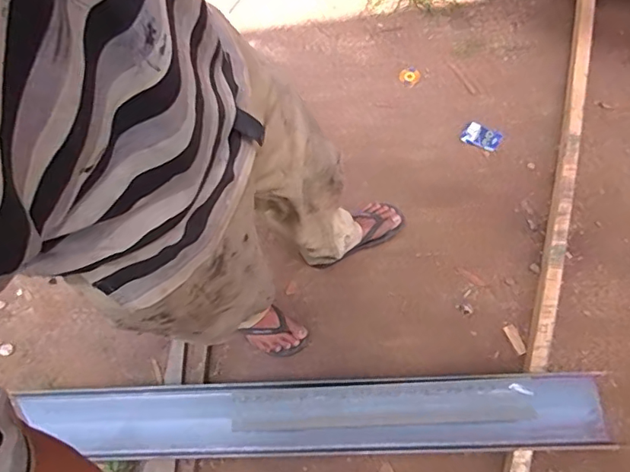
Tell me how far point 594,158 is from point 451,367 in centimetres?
71.9

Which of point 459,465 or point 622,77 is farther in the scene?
point 622,77

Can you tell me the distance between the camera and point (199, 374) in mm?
1255

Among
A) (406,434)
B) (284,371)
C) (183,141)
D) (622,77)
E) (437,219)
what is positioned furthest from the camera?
(622,77)

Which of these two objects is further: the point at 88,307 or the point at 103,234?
the point at 88,307

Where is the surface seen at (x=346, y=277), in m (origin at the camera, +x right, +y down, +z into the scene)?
(0.082, 0.108, 1.347)

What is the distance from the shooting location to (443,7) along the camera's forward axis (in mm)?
1638

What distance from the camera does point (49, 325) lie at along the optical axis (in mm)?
1336

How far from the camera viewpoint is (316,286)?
1344 mm

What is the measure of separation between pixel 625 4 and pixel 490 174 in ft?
2.595

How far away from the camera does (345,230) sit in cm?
124.2

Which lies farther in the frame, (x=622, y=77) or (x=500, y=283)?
(x=622, y=77)

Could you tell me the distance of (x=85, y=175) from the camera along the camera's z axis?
339mm

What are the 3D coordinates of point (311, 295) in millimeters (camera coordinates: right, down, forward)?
(-9, 152, 1338)

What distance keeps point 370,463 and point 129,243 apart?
92.0 centimetres

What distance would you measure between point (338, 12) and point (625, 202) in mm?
1076

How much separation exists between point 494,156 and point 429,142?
0.594 feet

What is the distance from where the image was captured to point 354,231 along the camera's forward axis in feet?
4.143

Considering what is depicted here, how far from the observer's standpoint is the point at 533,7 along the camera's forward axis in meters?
1.617

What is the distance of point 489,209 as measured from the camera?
138.6cm

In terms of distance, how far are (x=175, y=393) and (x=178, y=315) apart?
0.634 meters

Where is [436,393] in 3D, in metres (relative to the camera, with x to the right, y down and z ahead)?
(0.230, 0.298, 0.985)

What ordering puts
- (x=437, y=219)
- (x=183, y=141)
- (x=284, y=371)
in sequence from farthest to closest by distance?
(x=437, y=219) → (x=284, y=371) → (x=183, y=141)
